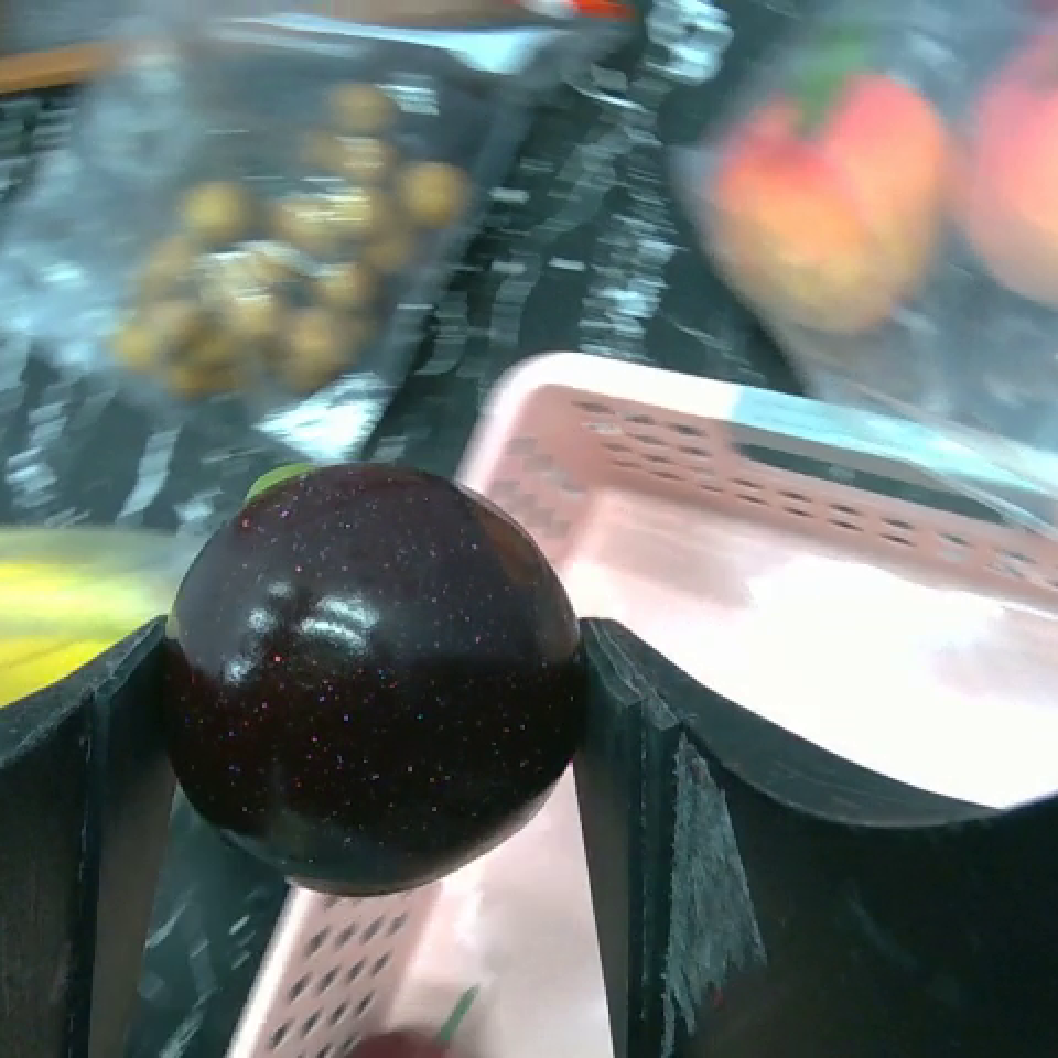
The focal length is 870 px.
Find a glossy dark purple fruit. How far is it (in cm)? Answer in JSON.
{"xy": [371, 673], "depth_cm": 10.5}
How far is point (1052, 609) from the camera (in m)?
0.254
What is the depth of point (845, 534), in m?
0.270
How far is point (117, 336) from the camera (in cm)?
41.1
